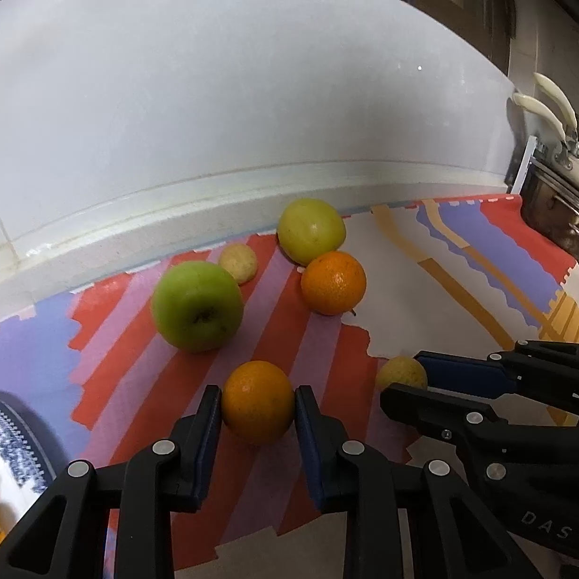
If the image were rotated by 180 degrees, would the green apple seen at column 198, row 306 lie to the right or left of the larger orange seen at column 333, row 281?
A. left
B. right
B.
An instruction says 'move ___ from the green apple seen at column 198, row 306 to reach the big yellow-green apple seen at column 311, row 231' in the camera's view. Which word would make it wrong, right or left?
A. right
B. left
B.
